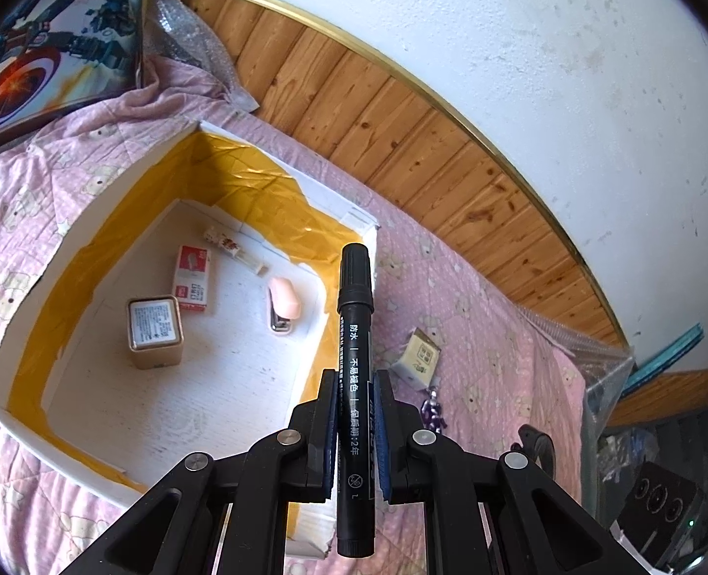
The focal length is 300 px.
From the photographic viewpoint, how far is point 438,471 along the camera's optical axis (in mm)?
62

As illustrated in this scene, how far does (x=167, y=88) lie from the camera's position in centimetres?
38.0

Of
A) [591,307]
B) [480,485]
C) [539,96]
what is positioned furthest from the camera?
[591,307]

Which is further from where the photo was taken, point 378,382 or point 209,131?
point 209,131

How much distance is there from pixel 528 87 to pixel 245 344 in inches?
23.41

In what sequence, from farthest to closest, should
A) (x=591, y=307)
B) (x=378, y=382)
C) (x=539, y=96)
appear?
(x=591, y=307) → (x=539, y=96) → (x=378, y=382)

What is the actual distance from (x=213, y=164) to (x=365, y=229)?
182 mm

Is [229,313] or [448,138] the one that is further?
[448,138]

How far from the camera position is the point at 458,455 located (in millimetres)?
68

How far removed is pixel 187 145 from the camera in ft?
0.822

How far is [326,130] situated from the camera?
530 mm

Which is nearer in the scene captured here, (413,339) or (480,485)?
(480,485)

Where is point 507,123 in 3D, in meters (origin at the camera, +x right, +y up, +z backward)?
(0.280, 0.304, -0.443)

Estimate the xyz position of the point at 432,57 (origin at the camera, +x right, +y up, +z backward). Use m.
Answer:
(0.134, 0.394, -0.394)

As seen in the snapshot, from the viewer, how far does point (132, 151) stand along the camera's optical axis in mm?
307

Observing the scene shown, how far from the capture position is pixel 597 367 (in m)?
0.799

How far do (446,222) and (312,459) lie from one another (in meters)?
0.619

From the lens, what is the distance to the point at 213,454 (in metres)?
0.216

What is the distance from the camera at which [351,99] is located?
0.475m

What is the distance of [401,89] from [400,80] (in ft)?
0.059

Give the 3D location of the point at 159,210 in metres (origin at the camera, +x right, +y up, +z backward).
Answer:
(-0.216, 0.089, -0.280)

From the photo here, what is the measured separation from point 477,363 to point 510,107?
0.474m

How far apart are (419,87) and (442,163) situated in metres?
0.156
